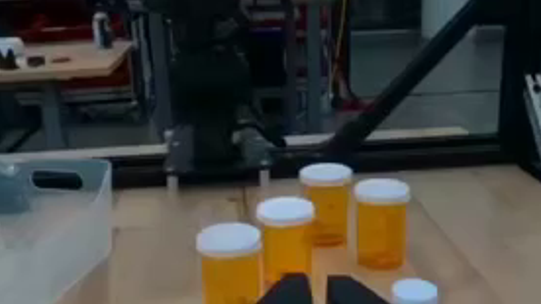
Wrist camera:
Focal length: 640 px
How far apart are point (22, 303) and point (149, 259) in real space, point to point?
[A] 0.13 metres
[B] 0.07 metres
[C] 0.04 metres
Answer:
[A]
what is distance of point (461, 73) to the camera
[A] 4.95 metres
[B] 3.04 metres
[C] 13.18 metres
[D] 8.08 metres
Answer:
[A]
point (367, 246) vs point (87, 114), which is further away
[A] point (87, 114)
[B] point (367, 246)
Answer:
[A]
dist point (461, 73) to point (87, 114)?
[A] 25.34 metres
[B] 2.88 metres
[C] 5.95 metres
[D] 12.28 metres
Answer:
[B]
Does the camera see point (22, 303) at a greater distance than point (149, 259)?
[A] No
[B] Yes
Answer:
[A]
Could you work out the distance between point (326, 206) and point (367, 246)?
[A] 0.10 metres
[B] 0.06 metres
[C] 0.03 metres
Answer:
[B]
Estimate depth: point (326, 206).
[A] 0.36 metres
[B] 0.57 metres
[C] 0.90 metres
Answer:
[B]
How far away does point (365, 208) sit from the point where this was shot?
[A] 0.52 metres
[B] 0.11 metres
[C] 0.24 metres
Answer:
[A]
